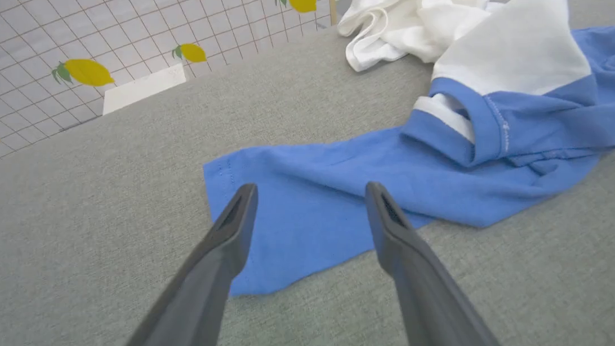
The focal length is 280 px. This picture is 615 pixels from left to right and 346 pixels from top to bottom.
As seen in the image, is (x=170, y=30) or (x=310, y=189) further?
(x=170, y=30)

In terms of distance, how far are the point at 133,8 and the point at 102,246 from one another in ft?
2.171

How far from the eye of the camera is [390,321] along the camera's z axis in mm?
139

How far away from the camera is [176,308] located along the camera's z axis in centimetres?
6.1

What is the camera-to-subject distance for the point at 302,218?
0.172 m

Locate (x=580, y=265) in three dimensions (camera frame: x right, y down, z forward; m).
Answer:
(0.145, 0.049, 0.142)

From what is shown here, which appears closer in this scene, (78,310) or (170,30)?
(78,310)

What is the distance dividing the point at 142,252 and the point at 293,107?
159 millimetres

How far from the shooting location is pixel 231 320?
148 millimetres

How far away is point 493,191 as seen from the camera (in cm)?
16.0

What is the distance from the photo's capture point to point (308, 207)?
0.175 metres

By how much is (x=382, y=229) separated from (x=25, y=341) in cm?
22.4

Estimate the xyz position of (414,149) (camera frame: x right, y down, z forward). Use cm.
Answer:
(7.2, -1.7, 18.9)

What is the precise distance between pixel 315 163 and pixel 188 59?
28.41 inches

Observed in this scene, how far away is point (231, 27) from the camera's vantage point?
73.2 cm

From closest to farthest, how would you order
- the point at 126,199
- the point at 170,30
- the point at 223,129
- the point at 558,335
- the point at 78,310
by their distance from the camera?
the point at 558,335, the point at 78,310, the point at 126,199, the point at 223,129, the point at 170,30

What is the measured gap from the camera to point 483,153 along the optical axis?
166mm
